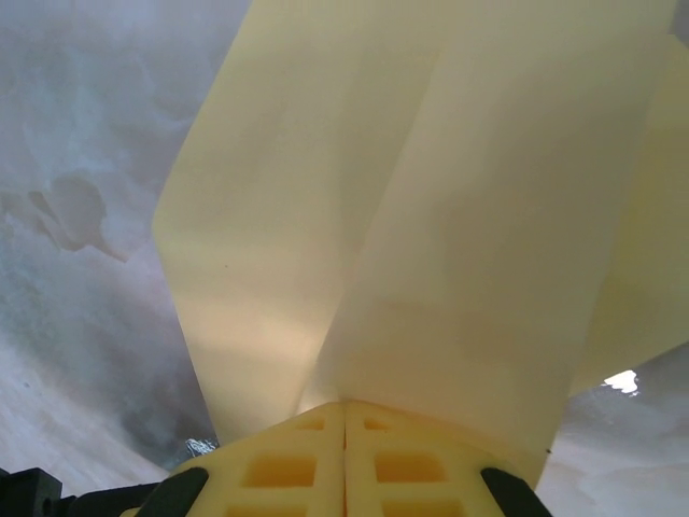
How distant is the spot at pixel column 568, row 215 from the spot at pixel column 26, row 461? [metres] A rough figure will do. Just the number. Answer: 0.32
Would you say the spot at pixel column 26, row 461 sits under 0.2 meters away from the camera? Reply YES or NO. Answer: NO.
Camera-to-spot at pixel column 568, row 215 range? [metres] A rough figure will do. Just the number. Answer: 0.07
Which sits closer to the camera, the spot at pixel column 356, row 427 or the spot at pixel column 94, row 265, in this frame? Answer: spot at pixel column 356, row 427
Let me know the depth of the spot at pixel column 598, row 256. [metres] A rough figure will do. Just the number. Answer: 0.07
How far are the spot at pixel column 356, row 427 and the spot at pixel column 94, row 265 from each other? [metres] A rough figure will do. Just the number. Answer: 0.11
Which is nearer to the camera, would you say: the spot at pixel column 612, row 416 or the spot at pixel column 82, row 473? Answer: spot at pixel column 612, row 416
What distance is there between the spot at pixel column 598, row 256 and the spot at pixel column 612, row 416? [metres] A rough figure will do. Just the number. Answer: 0.03
